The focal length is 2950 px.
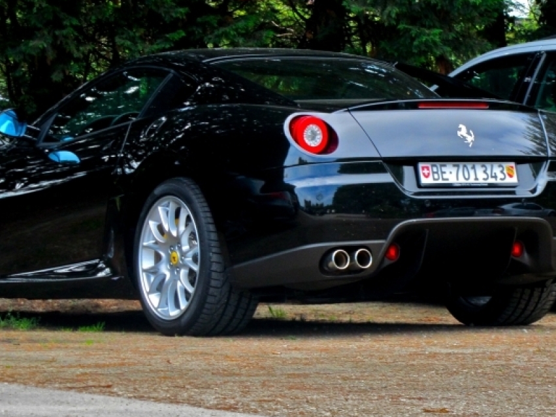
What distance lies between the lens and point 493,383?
1130cm

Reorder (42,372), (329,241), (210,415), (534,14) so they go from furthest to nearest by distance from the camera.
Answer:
(534,14) > (329,241) > (42,372) > (210,415)

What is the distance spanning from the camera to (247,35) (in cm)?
2774

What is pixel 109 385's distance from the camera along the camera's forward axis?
34.8 ft

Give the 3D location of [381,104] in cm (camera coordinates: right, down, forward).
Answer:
(49, -50, 1405)

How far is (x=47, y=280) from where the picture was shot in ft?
53.0

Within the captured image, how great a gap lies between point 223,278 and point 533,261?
5.52ft

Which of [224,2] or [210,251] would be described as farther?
[224,2]

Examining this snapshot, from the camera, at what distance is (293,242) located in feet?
44.7

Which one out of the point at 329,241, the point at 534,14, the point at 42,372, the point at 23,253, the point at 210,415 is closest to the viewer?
the point at 210,415

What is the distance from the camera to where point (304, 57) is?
52.3ft

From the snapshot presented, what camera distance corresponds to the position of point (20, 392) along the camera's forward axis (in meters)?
10.0

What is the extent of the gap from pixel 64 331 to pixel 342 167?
322 cm

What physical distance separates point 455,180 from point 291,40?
16.2 m

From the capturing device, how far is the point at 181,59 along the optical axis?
52.0 feet

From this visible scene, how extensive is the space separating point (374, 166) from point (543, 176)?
1235 mm

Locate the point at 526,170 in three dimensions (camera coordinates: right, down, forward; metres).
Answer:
(1.23, -0.19, 14.55)

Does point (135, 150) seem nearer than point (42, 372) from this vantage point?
No

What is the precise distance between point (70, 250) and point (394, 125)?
2.70m

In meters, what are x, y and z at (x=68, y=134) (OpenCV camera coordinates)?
(-1.18, -0.41, 16.52)

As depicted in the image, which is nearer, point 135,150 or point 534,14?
point 135,150

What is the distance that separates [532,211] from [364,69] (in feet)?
6.18

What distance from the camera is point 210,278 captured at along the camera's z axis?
46.5 feet
